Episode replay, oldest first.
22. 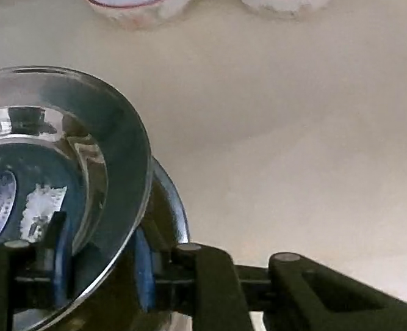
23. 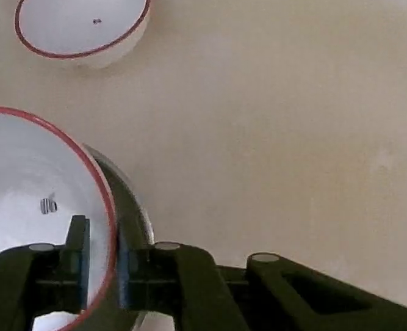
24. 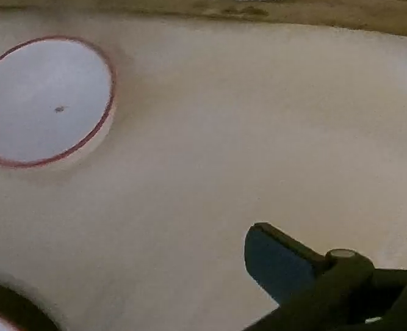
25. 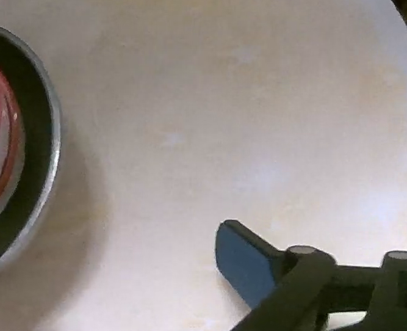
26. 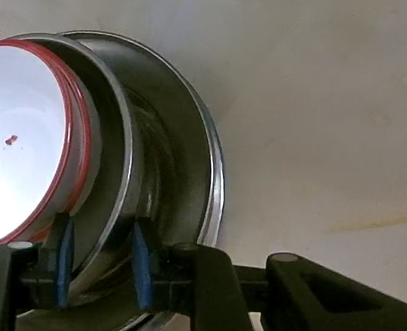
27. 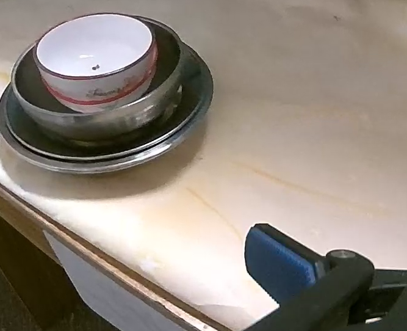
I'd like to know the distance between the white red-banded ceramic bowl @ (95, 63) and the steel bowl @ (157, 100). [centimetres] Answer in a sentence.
distance from the white red-banded ceramic bowl @ (95, 63) to the steel bowl @ (157, 100) is roughly 4.7 cm
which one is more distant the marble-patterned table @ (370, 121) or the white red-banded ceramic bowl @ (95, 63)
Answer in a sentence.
For the marble-patterned table @ (370, 121) versus the white red-banded ceramic bowl @ (95, 63), the deeper object is the marble-patterned table.
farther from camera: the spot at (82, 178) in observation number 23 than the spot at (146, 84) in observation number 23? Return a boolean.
false
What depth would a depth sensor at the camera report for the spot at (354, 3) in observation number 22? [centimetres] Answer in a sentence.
The camera's distance to the spot at (354, 3) in observation number 22 comes out to 29.8 cm.
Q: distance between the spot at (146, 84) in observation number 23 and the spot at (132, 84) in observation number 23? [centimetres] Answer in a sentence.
Taking depth into account, the spot at (146, 84) in observation number 23 and the spot at (132, 84) in observation number 23 are 0.8 cm apart.
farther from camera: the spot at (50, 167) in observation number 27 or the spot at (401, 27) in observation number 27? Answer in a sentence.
In terms of distance to the camera, between the spot at (50, 167) in observation number 27 and the spot at (401, 27) in observation number 27 the larger belongs to the spot at (401, 27) in observation number 27.
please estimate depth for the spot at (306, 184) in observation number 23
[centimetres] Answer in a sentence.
The camera depth at the spot at (306, 184) in observation number 23 is 23.8 cm.
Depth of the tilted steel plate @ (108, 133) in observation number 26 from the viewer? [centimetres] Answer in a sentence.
The tilted steel plate @ (108, 133) in observation number 26 sits 14.8 cm from the camera.
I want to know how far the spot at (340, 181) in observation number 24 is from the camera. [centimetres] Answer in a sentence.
The image puts the spot at (340, 181) in observation number 24 at a depth of 23.0 cm.
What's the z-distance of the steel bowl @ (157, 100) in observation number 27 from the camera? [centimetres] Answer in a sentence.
The steel bowl @ (157, 100) in observation number 27 is at a depth of 28.4 cm.
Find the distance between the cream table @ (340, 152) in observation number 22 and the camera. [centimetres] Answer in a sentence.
From where the picture was taken, the cream table @ (340, 152) in observation number 22 is about 24.3 cm away.
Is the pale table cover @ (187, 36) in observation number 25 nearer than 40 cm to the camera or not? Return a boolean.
true
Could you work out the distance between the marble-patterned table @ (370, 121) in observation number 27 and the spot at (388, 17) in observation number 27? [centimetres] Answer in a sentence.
The spot at (388, 17) in observation number 27 lies at a distance from the marble-patterned table @ (370, 121) in observation number 27 of about 16.5 cm.
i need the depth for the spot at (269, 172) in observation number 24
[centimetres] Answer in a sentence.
The camera depth at the spot at (269, 172) in observation number 24 is 23.8 cm.
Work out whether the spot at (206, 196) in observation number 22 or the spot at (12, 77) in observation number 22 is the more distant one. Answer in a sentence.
Of the spot at (206, 196) in observation number 22 and the spot at (12, 77) in observation number 22, the more distant from the viewpoint is the spot at (206, 196) in observation number 22.
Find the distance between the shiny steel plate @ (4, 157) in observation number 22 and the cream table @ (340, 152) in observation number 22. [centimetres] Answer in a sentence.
The distance separating the shiny steel plate @ (4, 157) in observation number 22 and the cream table @ (340, 152) in observation number 22 is roughly 17.2 cm.
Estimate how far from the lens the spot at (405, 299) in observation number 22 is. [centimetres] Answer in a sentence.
The distance from the camera to the spot at (405, 299) in observation number 22 is 19.8 cm.
